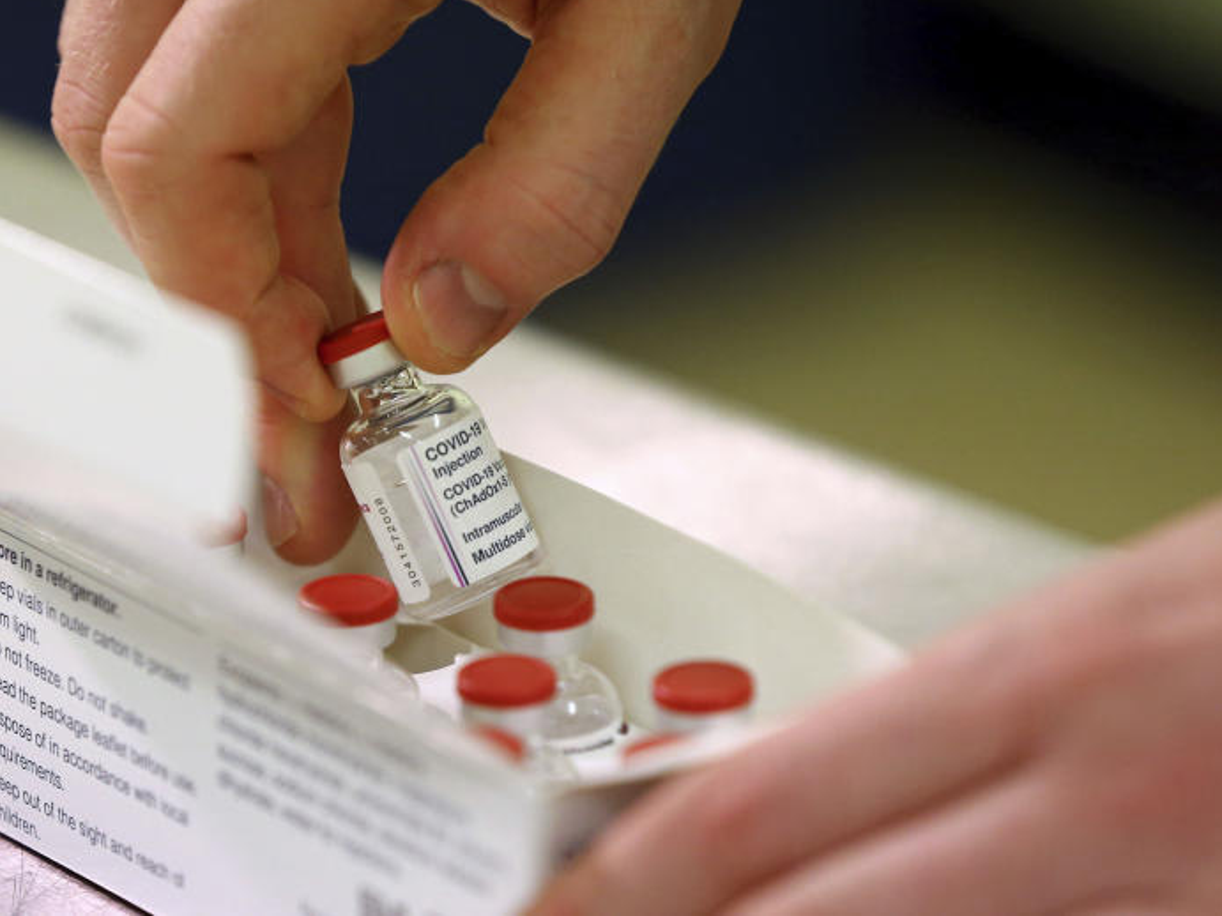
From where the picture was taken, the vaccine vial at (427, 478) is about 41.5 centimeters away.
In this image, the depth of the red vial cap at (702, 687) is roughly 35.3 centimeters.
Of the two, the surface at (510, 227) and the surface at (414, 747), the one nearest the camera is the surface at (414, 747).
